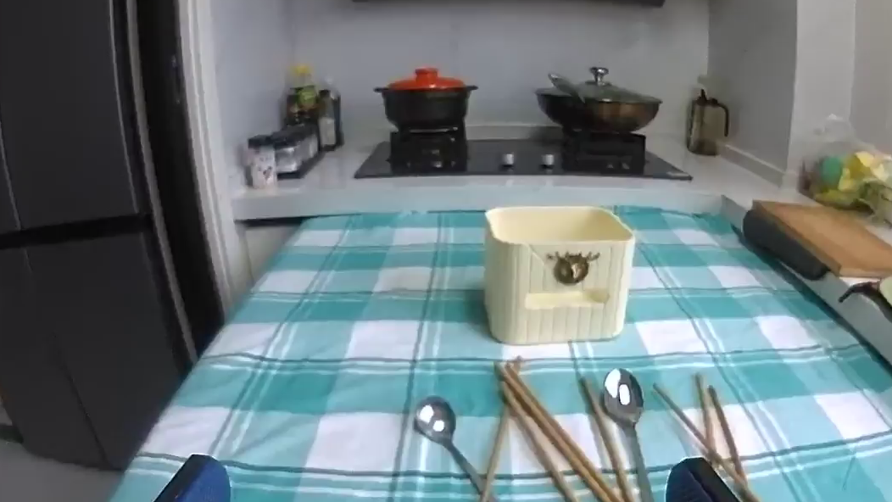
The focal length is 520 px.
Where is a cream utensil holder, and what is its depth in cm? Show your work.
Position in the image: (560, 265)
Endpoints: (485, 276), (630, 274)
Size in the image = √((630 - 485)² + (276 - 274)²) = 145 px
Real size ≈ 16.7 cm
Distance from the camera = focal length × real size / size in the image = 520 × 16.7 / 145 = 59.9 cm
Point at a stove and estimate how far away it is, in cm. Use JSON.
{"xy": [447, 150], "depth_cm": 122.0}
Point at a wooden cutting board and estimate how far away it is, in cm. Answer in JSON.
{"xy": [838, 238], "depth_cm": 69.4}
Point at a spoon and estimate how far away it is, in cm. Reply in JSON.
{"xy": [432, 418], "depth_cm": 46.8}
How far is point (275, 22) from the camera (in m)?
1.20
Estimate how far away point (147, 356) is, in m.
1.13
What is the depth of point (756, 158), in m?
1.16
